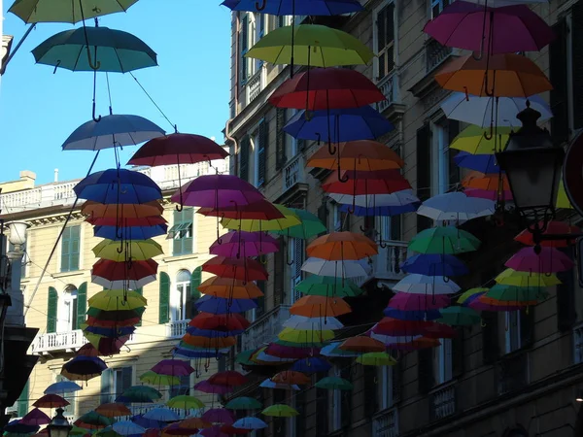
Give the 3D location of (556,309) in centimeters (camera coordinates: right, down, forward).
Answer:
(422, 145, 2306)

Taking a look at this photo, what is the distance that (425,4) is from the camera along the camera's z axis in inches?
1132

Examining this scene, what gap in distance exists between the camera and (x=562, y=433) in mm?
22578

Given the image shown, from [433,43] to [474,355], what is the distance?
617cm

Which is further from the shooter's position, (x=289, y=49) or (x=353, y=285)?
(x=353, y=285)

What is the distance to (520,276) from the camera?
20.3m

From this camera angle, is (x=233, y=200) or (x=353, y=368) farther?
(x=353, y=368)

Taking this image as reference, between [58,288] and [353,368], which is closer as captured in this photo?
[353,368]

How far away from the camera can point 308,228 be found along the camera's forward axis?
20.8 m

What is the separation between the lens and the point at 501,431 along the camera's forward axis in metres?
24.5

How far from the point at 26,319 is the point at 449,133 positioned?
98.3 feet

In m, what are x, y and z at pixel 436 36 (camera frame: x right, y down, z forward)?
(1.44, -1.81, 14.34)

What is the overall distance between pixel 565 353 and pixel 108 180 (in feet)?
27.0

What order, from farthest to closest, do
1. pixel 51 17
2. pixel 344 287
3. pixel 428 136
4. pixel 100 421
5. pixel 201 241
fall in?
pixel 201 241 → pixel 100 421 → pixel 428 136 → pixel 344 287 → pixel 51 17

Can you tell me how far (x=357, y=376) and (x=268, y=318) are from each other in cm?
400

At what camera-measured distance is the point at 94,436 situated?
3803 centimetres

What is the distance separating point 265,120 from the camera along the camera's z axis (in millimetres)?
38781

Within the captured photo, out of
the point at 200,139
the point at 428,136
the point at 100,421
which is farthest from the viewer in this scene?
the point at 100,421

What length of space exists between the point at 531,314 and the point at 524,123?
14.1 metres

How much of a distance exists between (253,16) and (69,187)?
17.5m

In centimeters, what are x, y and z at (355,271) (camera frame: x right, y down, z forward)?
(98, 81, 2227)

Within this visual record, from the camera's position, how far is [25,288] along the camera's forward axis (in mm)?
54844

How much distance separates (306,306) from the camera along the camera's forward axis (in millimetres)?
23562
